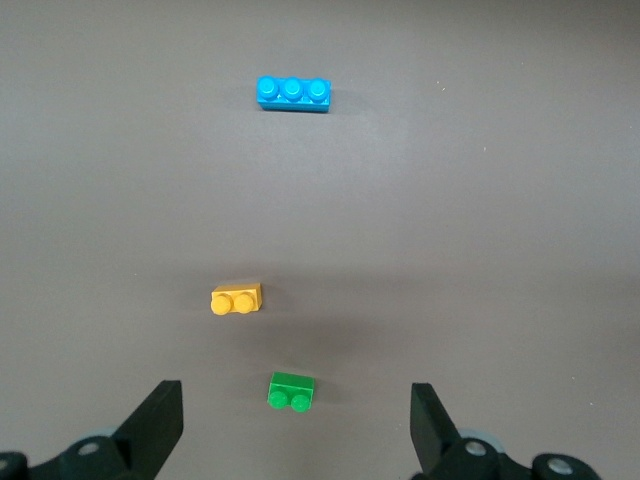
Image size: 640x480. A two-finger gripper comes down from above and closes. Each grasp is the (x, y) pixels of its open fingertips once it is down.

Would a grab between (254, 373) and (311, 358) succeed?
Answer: No

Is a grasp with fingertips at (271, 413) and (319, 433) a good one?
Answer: No

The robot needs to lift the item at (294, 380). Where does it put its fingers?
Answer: [[261, 386], [320, 393]]

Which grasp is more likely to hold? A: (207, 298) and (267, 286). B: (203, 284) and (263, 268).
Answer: A

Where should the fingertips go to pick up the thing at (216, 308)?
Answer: [[210, 294], [266, 301]]

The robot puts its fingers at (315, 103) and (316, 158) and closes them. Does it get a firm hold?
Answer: No

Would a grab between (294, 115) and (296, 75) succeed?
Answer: Yes

